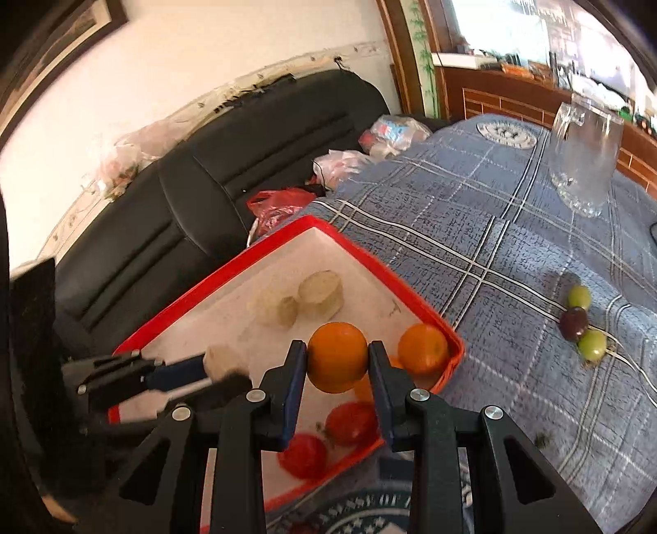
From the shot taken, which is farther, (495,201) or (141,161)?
(141,161)

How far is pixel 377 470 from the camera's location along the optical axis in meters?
0.130

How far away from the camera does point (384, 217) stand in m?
0.264

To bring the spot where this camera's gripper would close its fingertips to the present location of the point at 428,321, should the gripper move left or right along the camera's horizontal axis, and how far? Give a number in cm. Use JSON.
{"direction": "right", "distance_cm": 6.5}

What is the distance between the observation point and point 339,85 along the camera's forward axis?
0.859 m

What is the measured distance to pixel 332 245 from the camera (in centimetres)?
24.5

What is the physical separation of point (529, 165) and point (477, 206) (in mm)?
168

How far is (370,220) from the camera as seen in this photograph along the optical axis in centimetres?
26.9

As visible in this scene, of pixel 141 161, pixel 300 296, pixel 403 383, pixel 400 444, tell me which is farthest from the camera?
pixel 141 161

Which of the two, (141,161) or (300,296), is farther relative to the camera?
(141,161)

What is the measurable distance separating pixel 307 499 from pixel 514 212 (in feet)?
1.130

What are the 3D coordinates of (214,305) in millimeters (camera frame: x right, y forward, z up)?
(-126, 242, -24)

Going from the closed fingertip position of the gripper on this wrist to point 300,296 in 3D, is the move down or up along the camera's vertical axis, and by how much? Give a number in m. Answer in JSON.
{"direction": "up", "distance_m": 0.025}

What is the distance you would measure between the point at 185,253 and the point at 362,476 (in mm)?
873

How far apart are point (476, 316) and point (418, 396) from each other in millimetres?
135

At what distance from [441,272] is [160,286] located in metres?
0.902

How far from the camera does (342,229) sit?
277mm

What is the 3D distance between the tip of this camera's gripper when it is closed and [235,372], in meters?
0.063

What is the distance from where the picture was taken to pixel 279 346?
0.664ft

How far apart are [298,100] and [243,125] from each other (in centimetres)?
25.1

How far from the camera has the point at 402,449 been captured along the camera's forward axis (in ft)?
0.214

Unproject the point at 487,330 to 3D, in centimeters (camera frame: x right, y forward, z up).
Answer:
(12.0, 17.1, -3.7)

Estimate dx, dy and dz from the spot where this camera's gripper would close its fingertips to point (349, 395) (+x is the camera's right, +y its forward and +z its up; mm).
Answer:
(9, 37, -43)

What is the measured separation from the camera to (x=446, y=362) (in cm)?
14.5

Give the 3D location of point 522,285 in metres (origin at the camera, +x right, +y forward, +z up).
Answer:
(0.167, 0.181, -0.002)

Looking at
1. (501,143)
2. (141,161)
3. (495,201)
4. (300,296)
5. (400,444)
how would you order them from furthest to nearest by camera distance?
(141,161) > (501,143) > (495,201) > (300,296) > (400,444)

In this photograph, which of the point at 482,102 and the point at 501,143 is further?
the point at 482,102
